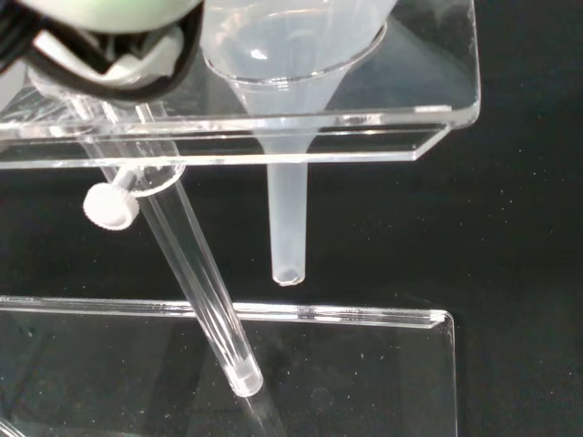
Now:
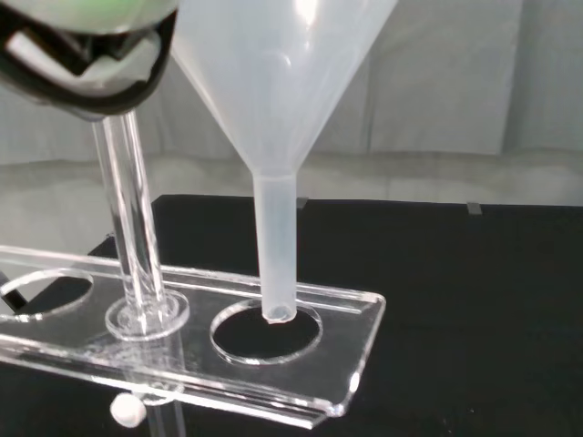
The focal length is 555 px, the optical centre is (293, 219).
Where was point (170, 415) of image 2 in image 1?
[175, 210]
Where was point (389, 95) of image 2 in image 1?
out of view
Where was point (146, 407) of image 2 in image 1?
[137, 200]
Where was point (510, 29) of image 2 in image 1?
out of view
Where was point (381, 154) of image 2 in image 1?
out of view
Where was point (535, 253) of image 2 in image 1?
out of view
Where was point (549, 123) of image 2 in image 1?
out of view
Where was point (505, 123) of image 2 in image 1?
out of view
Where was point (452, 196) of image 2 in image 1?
out of view
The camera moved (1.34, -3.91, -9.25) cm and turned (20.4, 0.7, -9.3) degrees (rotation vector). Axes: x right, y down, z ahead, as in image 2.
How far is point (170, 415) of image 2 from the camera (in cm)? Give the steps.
Match in image 1: (175, 210)
Lens distortion: small
Without the rotation = (175, 210) rotated by (-20.4, -0.7, 9.3) degrees = (148, 393)
Shift in x = 148 - 170 = -22 px
Pixels from centre = 148 - 293 = -145 px
Depth = (focal length * move right - pixels from centre * move ahead) / shift = (555 * 1.34 - (-145) * (-9.25)) / (-22) = (743.7 - 1341.25) / (-22) = -597.55 / (-22) = 27.2 cm
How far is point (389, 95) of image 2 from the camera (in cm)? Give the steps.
Match in image 1: out of view, so can't triangulate
Depth by eye: about 88.4 cm
